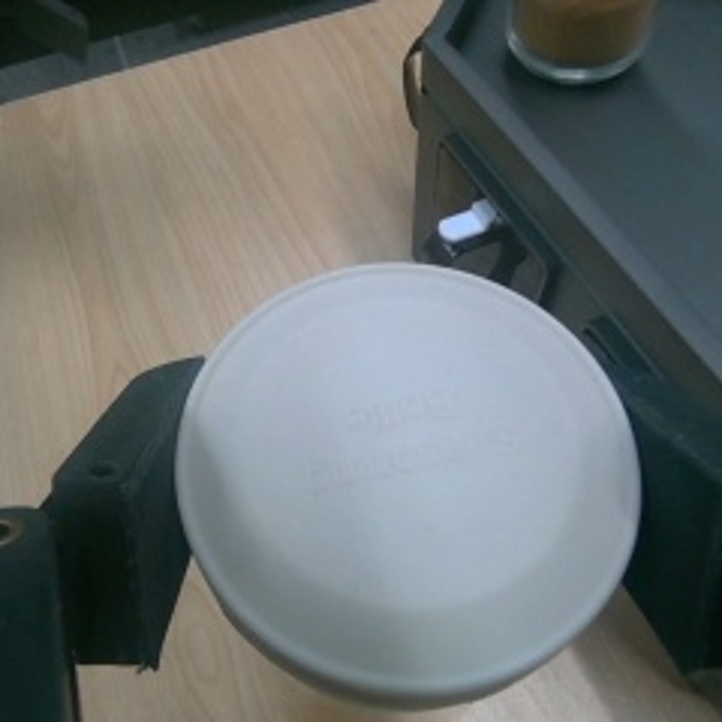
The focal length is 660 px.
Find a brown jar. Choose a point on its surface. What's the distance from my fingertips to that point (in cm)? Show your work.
Where the fingertips would meet: pixel (384, 401), depth ≈ 11.2 cm
Brown jar: pixel (576, 37), depth ≈ 29.5 cm
Ahead = object depth - fingertip depth = 29.5 - 11.2 = 18.3 cm
Right of the fingertips ≈ 10.2 cm
Down from the fingertips ≈ -15.4 cm
Distance = √(ahead² + right² + down²) = √(18.3² + 10.2² + (-15.4)²) = 26.0 cm
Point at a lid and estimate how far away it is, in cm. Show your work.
Pixel: (407, 473)
Opposite edges: (244, 321), (565, 642)
Apparent span = √((565 - 244)² + (642 - 321)²) = 454 px
True span ≈ 6.0 cm
Depth = focal length · true span / apparent span = 660 · 6.0 / 454 = 8.7 cm
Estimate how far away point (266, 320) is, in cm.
9.9
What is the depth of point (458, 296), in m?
0.103
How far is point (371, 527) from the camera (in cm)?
8.3
